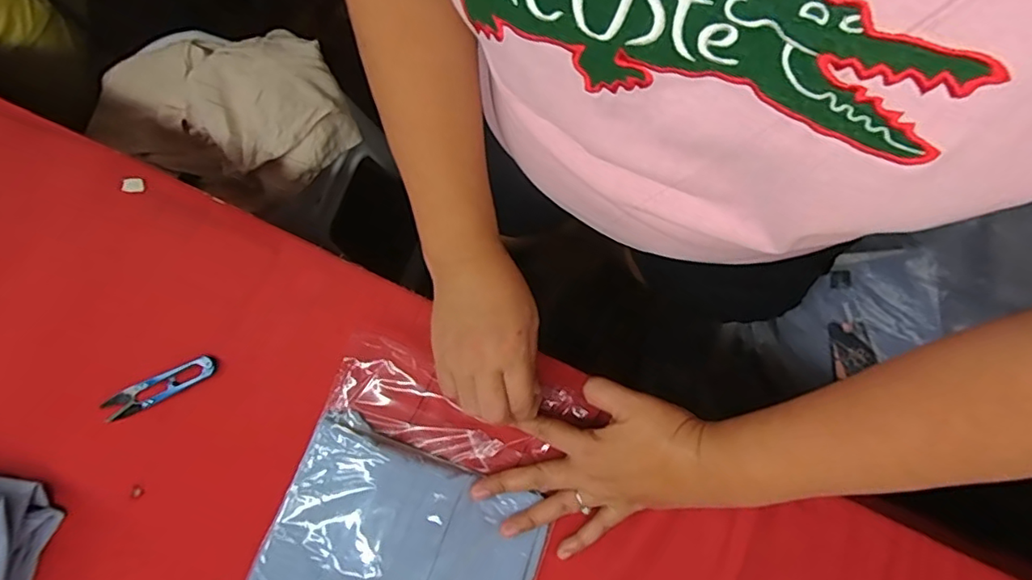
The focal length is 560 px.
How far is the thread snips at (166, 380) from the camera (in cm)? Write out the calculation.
Edges: (101, 408), (215, 358)
Physical size ≈ 10.9 cm
Apparent size = √((215 - 101)² + (408 - 358)²) = 124 px
Depth = focal length × physical size / apparent size = 560 × 10.9 / 124 = 49.2 cm
